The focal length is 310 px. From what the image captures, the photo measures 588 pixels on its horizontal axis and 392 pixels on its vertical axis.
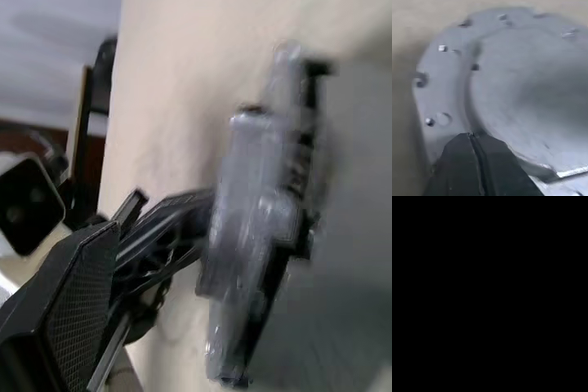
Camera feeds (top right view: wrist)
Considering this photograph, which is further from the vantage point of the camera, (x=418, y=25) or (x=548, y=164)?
(x=418, y=25)

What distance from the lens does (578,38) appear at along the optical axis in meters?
0.15

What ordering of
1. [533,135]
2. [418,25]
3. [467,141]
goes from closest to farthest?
[467,141] → [533,135] → [418,25]

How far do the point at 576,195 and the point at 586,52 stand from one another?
2.52 inches

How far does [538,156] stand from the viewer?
0.11m

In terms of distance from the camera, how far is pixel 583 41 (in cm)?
14.8

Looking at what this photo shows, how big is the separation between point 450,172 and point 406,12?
0.14m

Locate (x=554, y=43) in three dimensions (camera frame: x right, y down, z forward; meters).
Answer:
(0.027, -0.023, 0.141)

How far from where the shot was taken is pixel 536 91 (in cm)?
12.2

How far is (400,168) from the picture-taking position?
123mm

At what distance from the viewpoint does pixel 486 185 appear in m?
0.07

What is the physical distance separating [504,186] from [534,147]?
0.143 feet

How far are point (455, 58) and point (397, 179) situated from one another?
0.05m

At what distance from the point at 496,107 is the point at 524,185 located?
0.05m

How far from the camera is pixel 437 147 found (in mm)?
101

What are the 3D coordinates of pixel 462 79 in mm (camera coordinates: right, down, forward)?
(-10, -7, 119)

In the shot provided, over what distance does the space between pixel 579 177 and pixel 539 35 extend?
0.06 meters

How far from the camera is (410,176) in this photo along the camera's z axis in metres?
0.12

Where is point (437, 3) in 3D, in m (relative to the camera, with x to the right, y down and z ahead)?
(-0.036, -0.064, 0.212)

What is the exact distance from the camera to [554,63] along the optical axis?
0.13 m

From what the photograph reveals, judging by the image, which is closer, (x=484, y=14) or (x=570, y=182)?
(x=570, y=182)

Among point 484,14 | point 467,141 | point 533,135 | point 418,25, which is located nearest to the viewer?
point 467,141

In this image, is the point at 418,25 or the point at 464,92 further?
the point at 418,25
